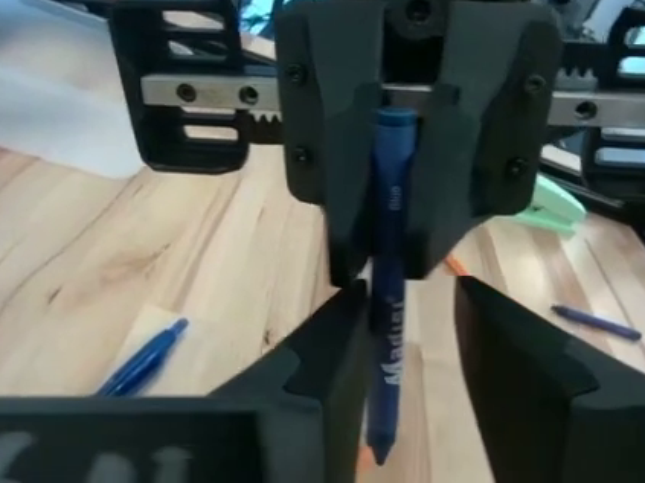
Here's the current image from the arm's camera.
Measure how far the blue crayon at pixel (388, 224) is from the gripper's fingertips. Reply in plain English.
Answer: The blue crayon at pixel (388, 224) sits 0.027m from the gripper's fingertips.
